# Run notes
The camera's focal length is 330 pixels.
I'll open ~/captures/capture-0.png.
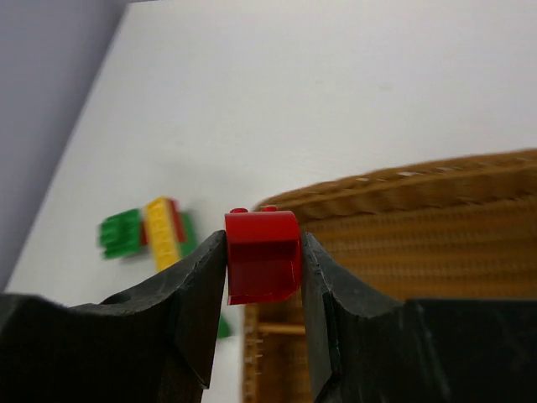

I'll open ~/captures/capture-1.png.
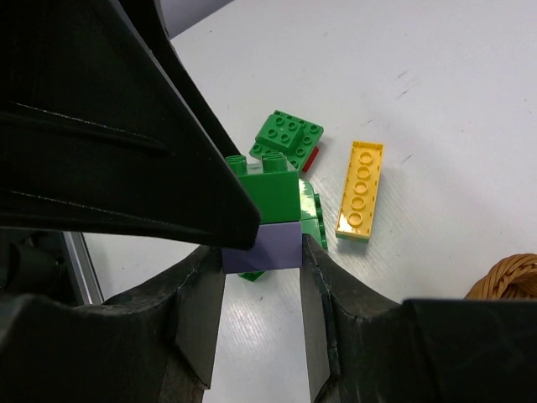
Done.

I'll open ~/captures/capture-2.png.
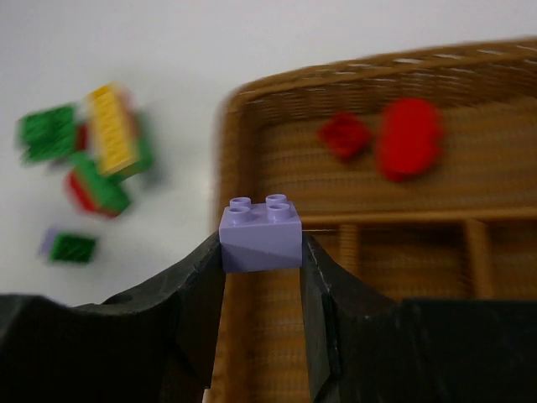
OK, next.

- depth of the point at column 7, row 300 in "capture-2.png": 3.4 centimetres
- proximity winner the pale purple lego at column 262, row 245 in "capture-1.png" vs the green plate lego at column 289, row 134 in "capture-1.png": the pale purple lego
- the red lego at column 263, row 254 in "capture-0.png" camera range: 14.2 centimetres
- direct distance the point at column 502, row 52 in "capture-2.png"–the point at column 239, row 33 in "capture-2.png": 26.5 centimetres
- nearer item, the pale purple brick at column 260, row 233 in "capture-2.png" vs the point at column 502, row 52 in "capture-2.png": the pale purple brick at column 260, row 233 in "capture-2.png"
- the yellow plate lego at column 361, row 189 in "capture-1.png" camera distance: 31.7 centimetres
